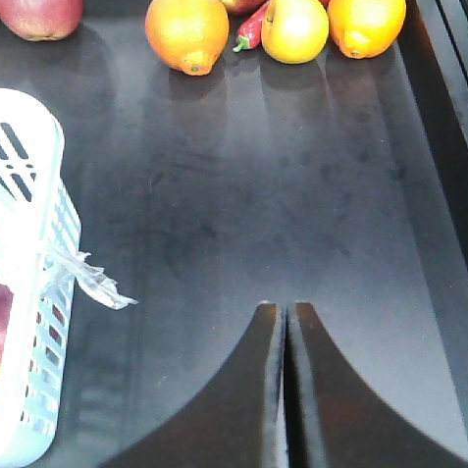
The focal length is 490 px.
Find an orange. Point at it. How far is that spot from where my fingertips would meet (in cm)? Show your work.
Where the fingertips would meet: at (289, 336), depth ~ 12.0 cm
Orange: at (186, 28), depth ~ 52.8 cm
Ahead = object depth - fingertip depth = 52.8 - 12.0 = 40.8 cm
Right of the fingertips ~ -11.0 cm
Down from the fingertips ~ -23.0 cm
Distance = sqrt(ahead**2 + right**2 + down**2) = sqrt(40.8**2 + (-11.0)**2 + (-23.0)**2) = 48.1 cm
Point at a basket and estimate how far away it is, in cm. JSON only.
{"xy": [17, 130], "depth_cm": 38.3}
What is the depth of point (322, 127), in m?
0.563
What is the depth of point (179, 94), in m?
0.572
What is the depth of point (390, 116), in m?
0.577
